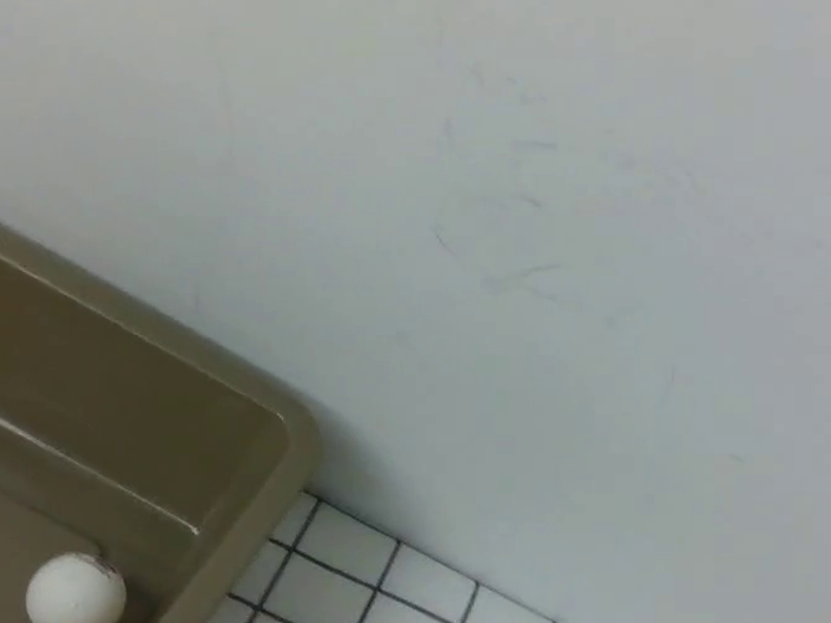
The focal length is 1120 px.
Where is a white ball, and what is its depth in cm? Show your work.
Pixel: (75, 600)
Endpoints: (31, 578), (117, 621)
Size in the image = √((117 - 31)² + (621 - 578)²) = 96 px
True size ≈ 3.9 cm
Distance = focal length × true size / size in the image = 1120 × 3.9 / 96 = 45.5 cm
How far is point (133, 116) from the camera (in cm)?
46.9
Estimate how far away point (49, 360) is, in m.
0.534
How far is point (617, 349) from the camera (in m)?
0.464
